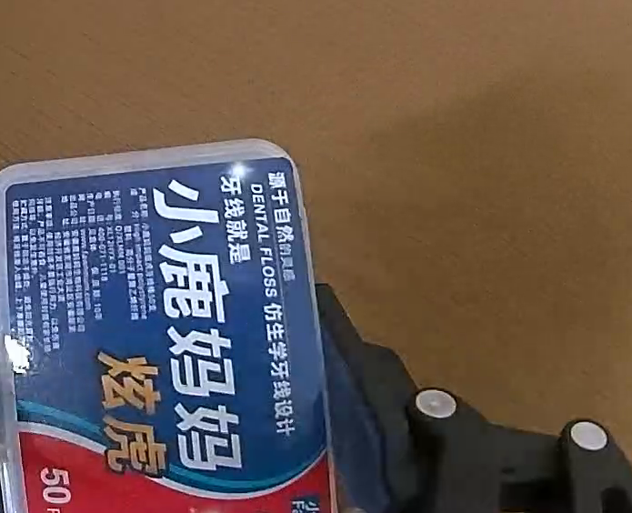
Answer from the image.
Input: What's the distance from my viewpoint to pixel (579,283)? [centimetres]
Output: About 17.0 centimetres.
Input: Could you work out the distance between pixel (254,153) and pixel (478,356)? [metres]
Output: About 0.094 metres.
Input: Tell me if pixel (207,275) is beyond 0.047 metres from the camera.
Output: Yes.
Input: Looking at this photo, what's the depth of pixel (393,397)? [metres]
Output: About 0.087 metres.
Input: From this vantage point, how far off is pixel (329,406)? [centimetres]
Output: About 9.9 centimetres.
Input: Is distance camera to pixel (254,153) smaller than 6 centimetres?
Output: No.
